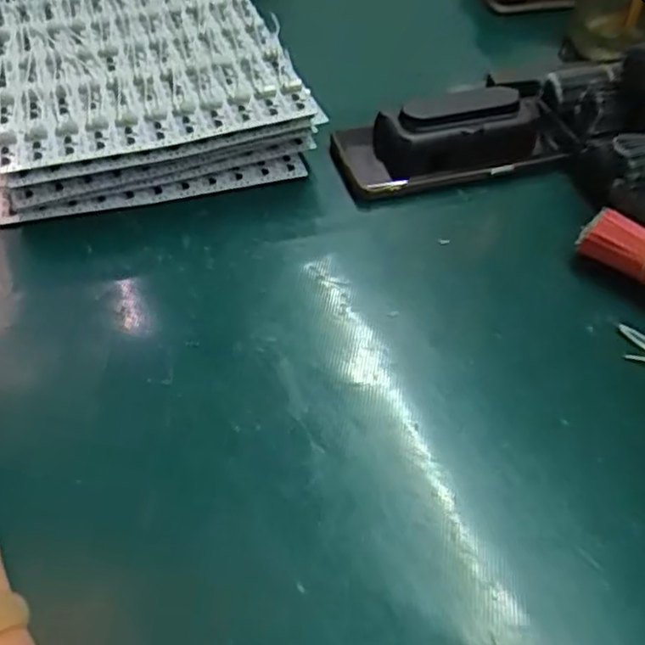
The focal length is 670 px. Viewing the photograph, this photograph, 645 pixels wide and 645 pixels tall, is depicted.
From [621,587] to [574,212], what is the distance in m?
0.240

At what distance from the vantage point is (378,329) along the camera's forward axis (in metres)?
0.361

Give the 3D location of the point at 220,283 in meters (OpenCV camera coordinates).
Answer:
(-0.059, -0.023, 0.387)

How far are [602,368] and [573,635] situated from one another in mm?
136

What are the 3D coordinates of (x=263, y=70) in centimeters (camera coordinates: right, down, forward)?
(-4.0, -17.2, 45.6)

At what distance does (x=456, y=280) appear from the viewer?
1.241 ft

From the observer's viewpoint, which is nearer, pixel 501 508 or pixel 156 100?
pixel 501 508

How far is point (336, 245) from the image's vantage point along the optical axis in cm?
41.7

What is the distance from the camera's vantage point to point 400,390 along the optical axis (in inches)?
13.16

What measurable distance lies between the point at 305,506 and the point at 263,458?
0.032 m

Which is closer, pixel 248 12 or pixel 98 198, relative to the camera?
pixel 98 198

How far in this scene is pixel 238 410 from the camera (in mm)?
327

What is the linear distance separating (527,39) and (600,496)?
18.07 inches

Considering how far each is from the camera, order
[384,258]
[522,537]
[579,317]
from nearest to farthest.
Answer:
[522,537] < [579,317] < [384,258]

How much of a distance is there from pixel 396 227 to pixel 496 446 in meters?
0.160

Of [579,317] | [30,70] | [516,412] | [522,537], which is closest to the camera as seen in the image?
[522,537]

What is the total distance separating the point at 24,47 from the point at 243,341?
297 millimetres

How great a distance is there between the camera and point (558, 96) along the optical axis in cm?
47.8

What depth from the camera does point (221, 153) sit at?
1.404 ft

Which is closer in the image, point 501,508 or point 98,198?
point 501,508

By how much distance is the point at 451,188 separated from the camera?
0.438 meters

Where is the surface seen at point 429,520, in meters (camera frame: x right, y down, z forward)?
(0.046, 0.086, 0.289)

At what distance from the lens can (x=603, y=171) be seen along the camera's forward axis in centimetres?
42.0
